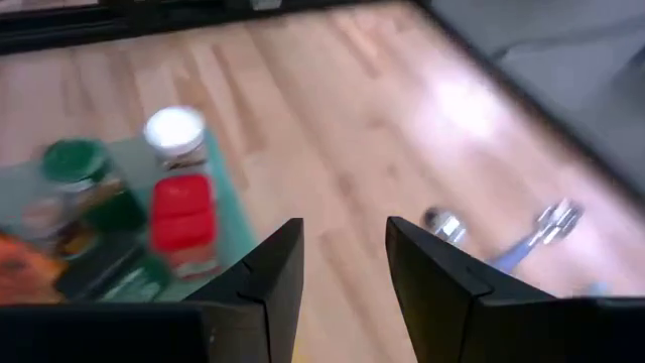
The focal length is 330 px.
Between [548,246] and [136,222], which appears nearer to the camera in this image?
[136,222]

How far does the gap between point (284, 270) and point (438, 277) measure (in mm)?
33

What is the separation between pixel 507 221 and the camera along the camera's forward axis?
1.324ft

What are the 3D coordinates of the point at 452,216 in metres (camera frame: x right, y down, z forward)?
(0.159, 0.042, 0.396)

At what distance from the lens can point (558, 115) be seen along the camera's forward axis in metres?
0.498

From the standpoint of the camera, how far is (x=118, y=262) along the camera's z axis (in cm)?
23.0

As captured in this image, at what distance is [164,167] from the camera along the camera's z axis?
28.0 centimetres

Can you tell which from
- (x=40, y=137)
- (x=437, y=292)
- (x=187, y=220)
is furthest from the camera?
(x=40, y=137)

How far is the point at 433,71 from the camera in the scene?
0.544m

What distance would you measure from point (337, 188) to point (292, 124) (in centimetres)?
11.1

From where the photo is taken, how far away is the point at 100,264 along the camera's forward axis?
8.91 inches

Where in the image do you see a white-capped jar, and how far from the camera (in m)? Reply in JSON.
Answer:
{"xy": [175, 135], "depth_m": 0.269}

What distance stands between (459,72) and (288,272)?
572 mm

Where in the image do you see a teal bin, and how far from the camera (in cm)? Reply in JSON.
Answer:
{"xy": [237, 218], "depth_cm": 30.9}

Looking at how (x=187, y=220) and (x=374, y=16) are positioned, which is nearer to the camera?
(x=187, y=220)

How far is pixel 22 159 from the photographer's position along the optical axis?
356mm

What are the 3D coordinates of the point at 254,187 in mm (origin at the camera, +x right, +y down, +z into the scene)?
(-76, 6, 379)

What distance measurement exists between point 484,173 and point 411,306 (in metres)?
0.406

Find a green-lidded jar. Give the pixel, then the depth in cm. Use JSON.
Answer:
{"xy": [74, 164], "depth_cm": 24.1}

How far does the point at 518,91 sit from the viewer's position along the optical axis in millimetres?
536

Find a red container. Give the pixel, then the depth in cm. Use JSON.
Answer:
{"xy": [183, 222], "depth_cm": 25.5}
